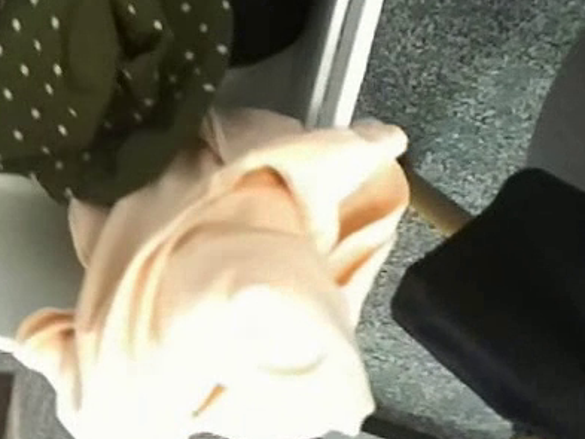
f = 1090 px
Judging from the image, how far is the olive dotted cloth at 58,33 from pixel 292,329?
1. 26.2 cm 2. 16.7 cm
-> 2
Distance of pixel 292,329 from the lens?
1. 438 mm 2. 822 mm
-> 1
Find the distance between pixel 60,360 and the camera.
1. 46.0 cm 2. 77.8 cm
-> 1
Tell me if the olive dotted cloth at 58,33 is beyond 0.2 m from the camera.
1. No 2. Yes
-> 2
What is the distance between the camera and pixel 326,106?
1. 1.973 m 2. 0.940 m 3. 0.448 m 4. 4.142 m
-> 3
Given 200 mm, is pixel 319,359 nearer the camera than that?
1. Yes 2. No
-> 2
